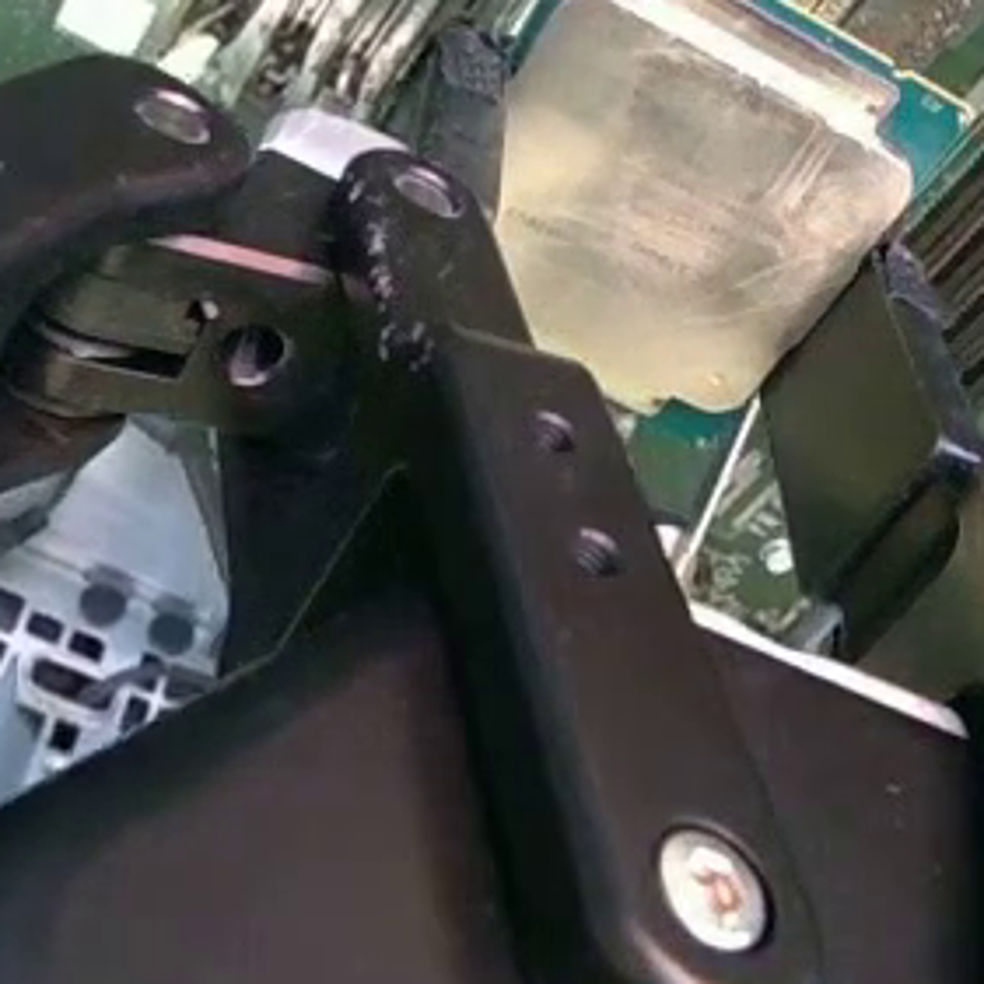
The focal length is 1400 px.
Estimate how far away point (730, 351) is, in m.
0.154
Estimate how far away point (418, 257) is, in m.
0.103
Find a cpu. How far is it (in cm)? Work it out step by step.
Location: (702, 180)
Edge pixels: (507, 86), (843, 282)
Apparent size = sqrt((843 - 507)^2 + (282 - 86)^2) = 389 px
Physical size: about 4.2 cm
Distance = focal length * physical size / apparent size = 1400 * 4.2 / 389 = 15.1 cm
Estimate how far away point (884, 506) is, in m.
0.127
